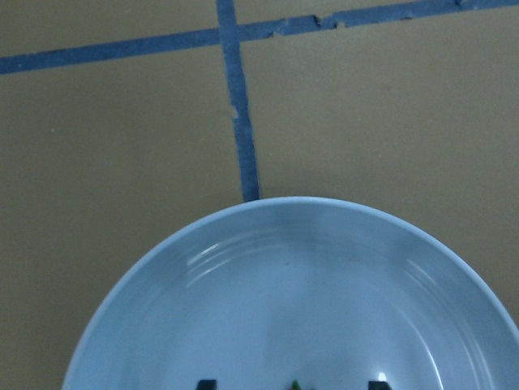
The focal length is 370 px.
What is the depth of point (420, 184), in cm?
19.1
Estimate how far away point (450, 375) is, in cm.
17.3
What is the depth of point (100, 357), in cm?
16.7
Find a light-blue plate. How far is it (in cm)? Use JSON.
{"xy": [285, 285], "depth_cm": 18.2}
